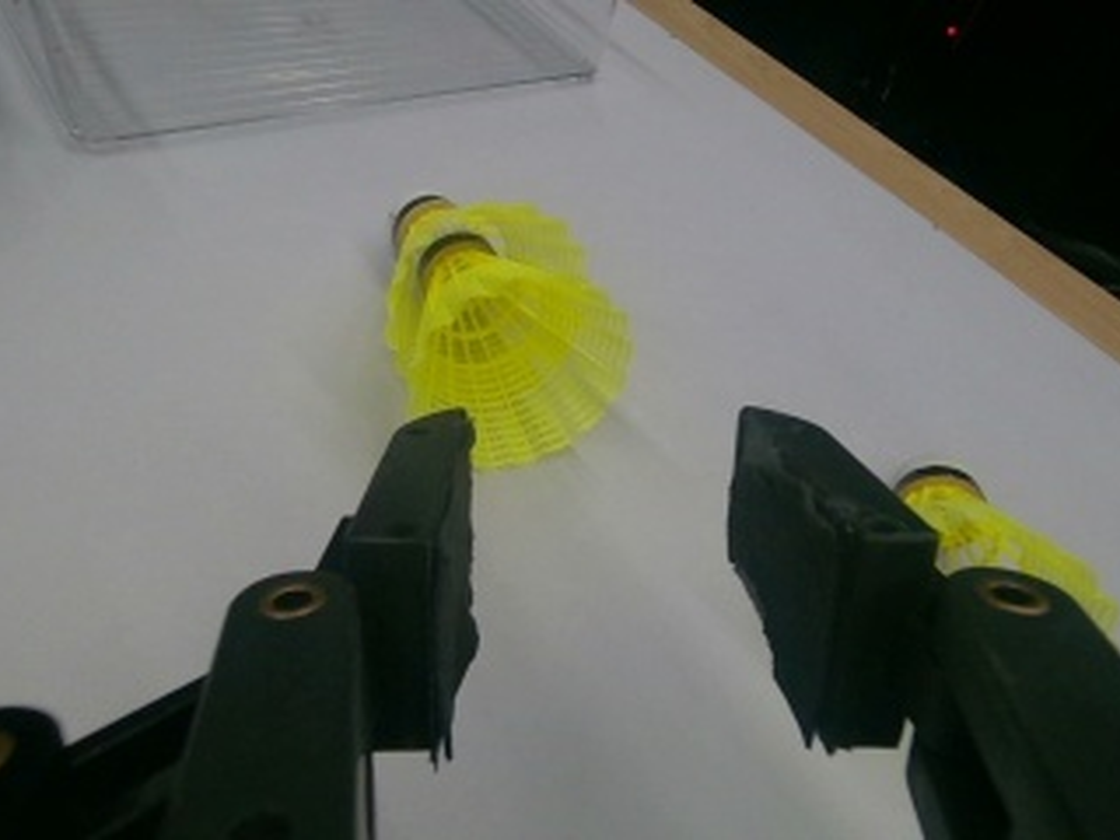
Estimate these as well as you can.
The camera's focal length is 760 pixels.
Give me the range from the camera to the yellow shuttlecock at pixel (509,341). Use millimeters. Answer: 244
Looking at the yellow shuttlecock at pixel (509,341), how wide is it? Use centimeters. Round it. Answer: 7
